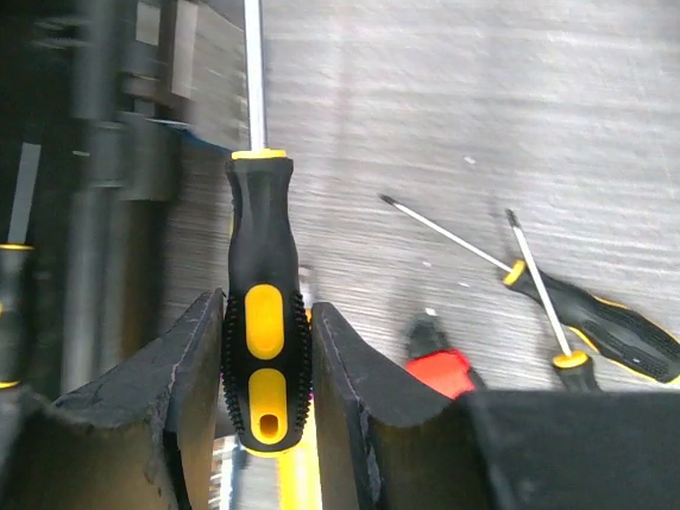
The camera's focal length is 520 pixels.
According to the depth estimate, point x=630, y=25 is 26.7 cm from the camera.
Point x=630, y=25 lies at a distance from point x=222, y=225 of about 23.0 cm.
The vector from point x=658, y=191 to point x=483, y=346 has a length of 11.1 cm.
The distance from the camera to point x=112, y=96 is 18.3 cm.
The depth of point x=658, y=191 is 26.6 cm.
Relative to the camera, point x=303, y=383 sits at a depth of 13.0 cm.
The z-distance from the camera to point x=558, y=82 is 27.1 cm.
